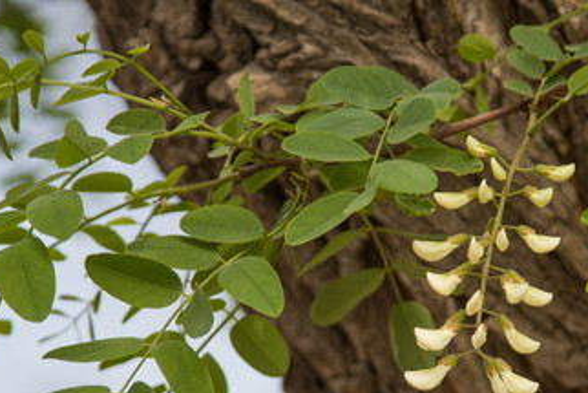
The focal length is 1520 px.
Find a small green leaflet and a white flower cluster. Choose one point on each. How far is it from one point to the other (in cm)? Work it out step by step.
Small green leaflet: pixel (97, 350), depth ~ 61.3 cm
White flower cluster: pixel (486, 275), depth ~ 59.1 cm
Difference across the image ~ 15.9 cm
Depth difference = 61.3 - 59.1 = 2.2 cm
Straight-line distance = sqrt(difference across the image**2 + depth difference**2) = sqrt(15.9**2 + 2.2**2) = 16.1 cm
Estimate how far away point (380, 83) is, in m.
0.650
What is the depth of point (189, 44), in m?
0.810
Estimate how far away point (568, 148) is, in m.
0.796
